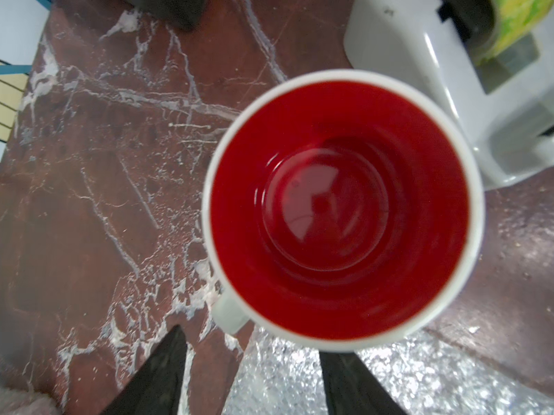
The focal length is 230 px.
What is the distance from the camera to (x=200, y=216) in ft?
0.569

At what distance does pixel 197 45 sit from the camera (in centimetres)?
17.2

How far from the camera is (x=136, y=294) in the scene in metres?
0.185

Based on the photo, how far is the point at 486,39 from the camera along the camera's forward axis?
103 millimetres

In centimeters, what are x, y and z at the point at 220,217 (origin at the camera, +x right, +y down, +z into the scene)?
(-2.3, 0.4, 8.9)

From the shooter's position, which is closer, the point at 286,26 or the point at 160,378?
the point at 160,378

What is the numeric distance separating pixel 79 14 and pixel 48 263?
0.221 meters

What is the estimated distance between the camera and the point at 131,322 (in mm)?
186

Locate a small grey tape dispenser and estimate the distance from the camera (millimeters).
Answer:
[428,71], 110 millimeters

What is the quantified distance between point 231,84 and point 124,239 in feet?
0.484

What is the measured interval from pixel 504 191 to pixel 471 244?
0.323 feet

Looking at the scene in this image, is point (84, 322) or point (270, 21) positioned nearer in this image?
point (270, 21)

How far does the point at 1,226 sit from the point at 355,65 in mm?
362

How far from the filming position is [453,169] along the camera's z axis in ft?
0.247

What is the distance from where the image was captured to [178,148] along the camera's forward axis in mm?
176

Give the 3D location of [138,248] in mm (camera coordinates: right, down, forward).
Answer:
(-117, 32, 184)

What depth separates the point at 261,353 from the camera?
0.166 meters

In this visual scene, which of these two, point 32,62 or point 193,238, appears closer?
point 193,238
